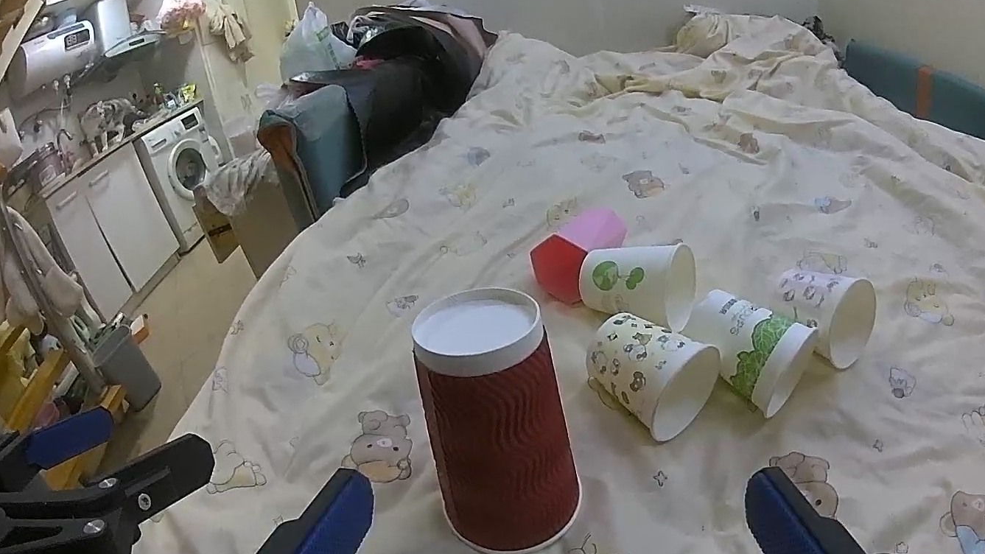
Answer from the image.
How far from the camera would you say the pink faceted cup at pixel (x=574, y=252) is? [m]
0.379
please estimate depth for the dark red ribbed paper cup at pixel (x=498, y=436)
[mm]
194
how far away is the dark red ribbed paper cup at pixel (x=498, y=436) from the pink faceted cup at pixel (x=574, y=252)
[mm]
222
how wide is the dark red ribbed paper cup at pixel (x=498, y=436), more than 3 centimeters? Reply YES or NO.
YES
